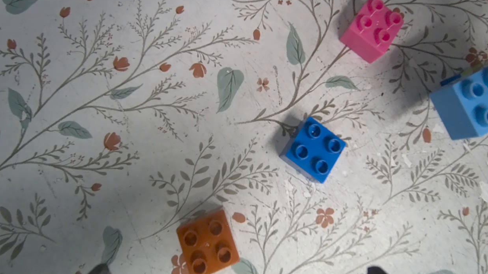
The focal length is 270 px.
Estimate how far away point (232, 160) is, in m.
0.192
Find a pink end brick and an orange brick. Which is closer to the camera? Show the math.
Pink end brick: pixel (368, 37), depth ≈ 19.4 cm
Orange brick: pixel (210, 254), depth ≈ 16.3 cm
Compare the depths: 16.3 < 19.4
Answer: orange brick
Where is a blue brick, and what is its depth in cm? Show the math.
Pixel: (313, 150)
Opposite edges: (299, 172), (329, 130)
Size in the image = √((329 - 299)² + (172 - 130)²) = 52 px
Actual size ≈ 3.4 cm
Distance = focal length × actual size / size in the image = 270 × 3.4 / 52 = 17.7 cm
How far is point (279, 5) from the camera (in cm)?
21.2
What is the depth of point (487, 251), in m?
0.200
